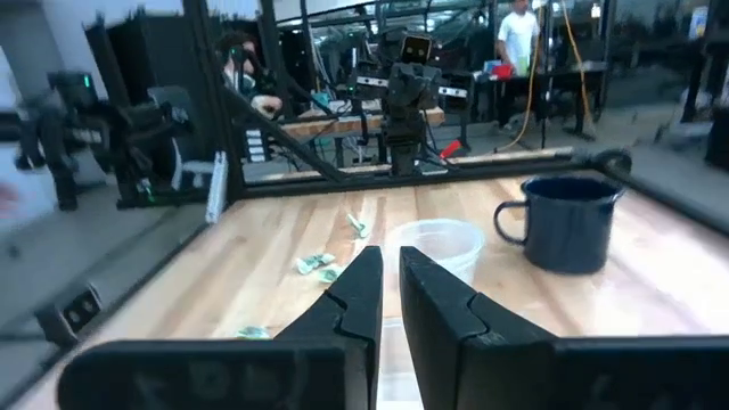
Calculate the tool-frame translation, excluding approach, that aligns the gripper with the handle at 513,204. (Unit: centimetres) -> right 17.0 cm, down 10.1 cm
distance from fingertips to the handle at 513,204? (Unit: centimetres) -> around 37.9 cm
